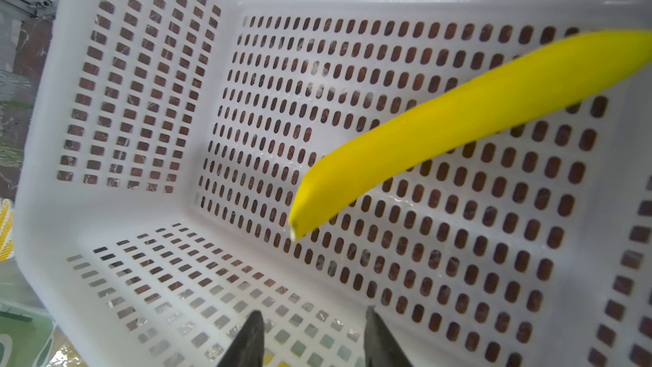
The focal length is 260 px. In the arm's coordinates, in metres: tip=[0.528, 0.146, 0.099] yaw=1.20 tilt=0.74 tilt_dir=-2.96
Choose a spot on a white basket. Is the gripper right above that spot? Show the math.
White basket: pixel (145, 219)
Where the gripper would land: (366, 278)
Offset right in the image ≈ -0.175 m
Offset up in the image ≈ 0.034 m
Image right, in the arm's axes = (cos(yaw), sin(yaw)) = (cos(1.20), sin(1.20)) = (0.362, 0.932)
Image up, in the arm's axes = (-sin(yaw), cos(yaw)) = (-0.932, 0.362)
Move = offset right × image right + offset up × image up = -0.175 × (0.362, 0.932) + 0.034 × (-0.932, 0.362) = (-0.095, -0.151) m
New position = tip + move = (0.528, 0.146) + (-0.095, -0.151) = (0.433, -0.005) m
Distance to move = √((-0.095)² + (-0.151)²) = 0.178 m
Lined up (within 0.02 m)? 0.178 ≥ 0.02, so no
